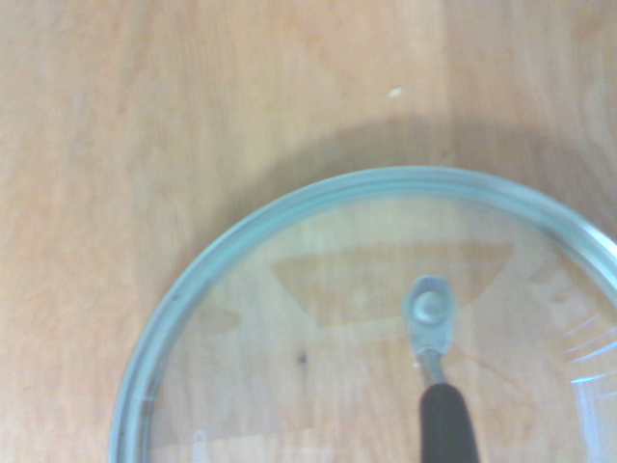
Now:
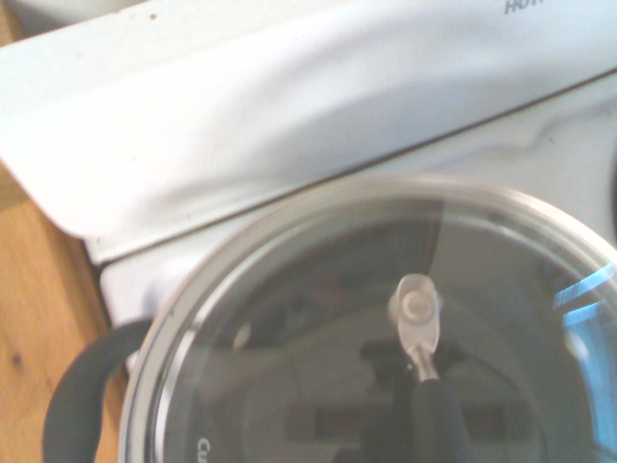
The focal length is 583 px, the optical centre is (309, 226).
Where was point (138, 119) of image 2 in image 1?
out of view
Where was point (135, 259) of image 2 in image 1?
out of view
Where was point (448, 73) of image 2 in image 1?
out of view
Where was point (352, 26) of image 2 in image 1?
out of view
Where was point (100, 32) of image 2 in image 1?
out of view
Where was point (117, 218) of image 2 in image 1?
out of view
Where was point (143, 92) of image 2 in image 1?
out of view
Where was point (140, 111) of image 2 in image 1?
out of view
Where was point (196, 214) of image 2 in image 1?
out of view
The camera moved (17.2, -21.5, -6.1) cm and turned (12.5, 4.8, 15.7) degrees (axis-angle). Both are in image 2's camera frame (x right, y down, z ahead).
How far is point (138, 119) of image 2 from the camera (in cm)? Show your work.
Same point in image 1: out of view, so can't triangulate
Depth by eye ~ 22.6 cm
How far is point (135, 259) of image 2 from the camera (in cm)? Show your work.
Same point in image 1: out of view, so can't triangulate
Depth by eye ~ 30.2 cm
